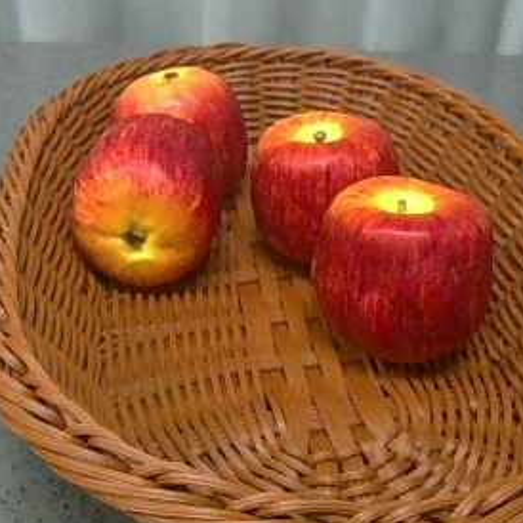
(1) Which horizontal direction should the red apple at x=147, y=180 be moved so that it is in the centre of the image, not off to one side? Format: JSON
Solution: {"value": "right"}
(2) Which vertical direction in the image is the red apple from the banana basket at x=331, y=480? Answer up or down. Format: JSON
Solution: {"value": "up"}
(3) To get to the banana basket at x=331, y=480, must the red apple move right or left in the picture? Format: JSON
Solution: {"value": "right"}
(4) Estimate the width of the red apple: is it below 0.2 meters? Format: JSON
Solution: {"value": true}
